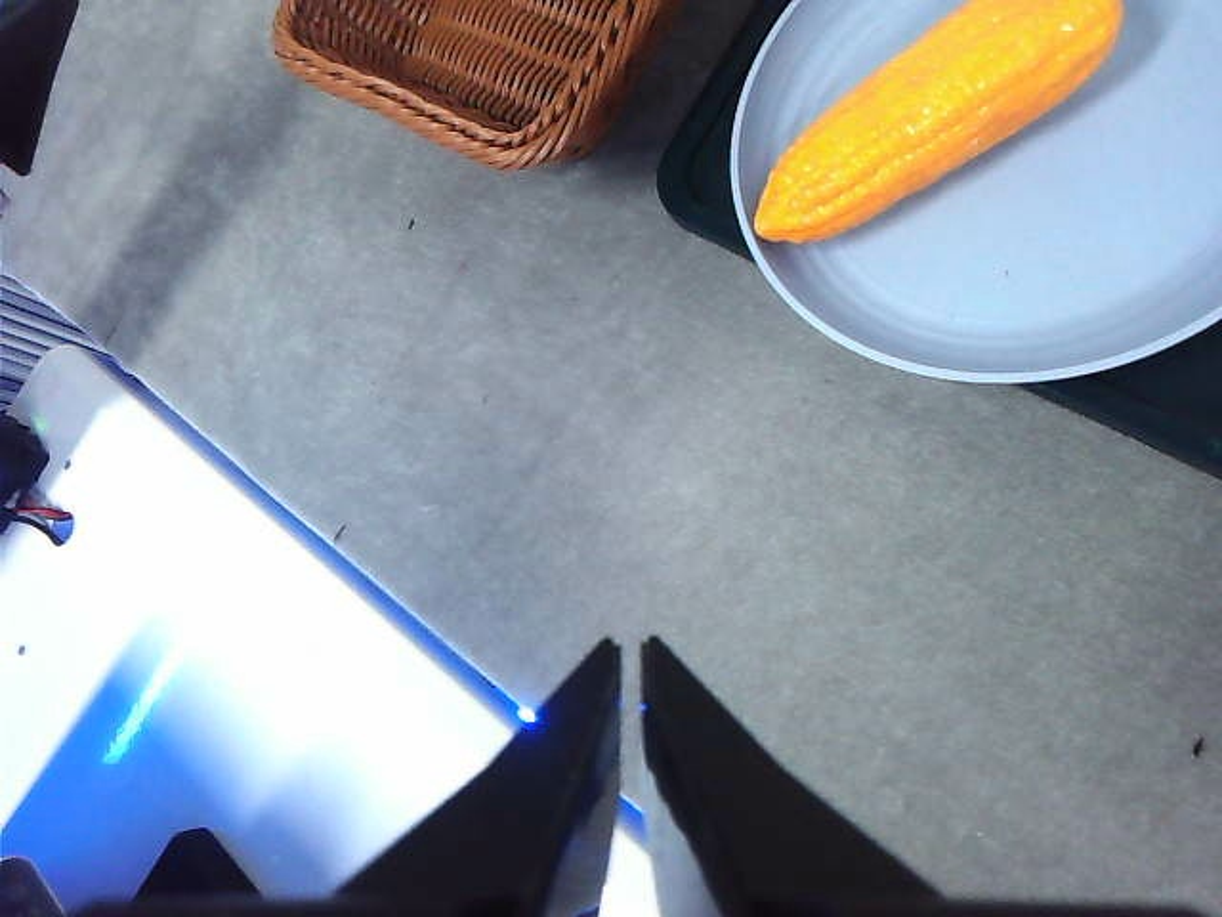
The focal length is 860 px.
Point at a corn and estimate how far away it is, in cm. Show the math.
Location: (999, 62)
Edges: (899, 56), (967, 159)
Span in the image = sqrt((967 - 899)^2 + (159 - 56)^2) = 123 px
Real span: about 4.3 cm
Distance from the camera = focal length * real span / span in the image = 860 * 4.3 / 123 = 30.1 cm
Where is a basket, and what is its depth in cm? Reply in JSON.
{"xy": [516, 85], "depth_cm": 42.1}
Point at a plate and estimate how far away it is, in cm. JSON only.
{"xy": [1062, 258], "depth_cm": 30.5}
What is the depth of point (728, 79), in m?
0.381
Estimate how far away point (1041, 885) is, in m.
0.270
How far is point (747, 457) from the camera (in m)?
0.341
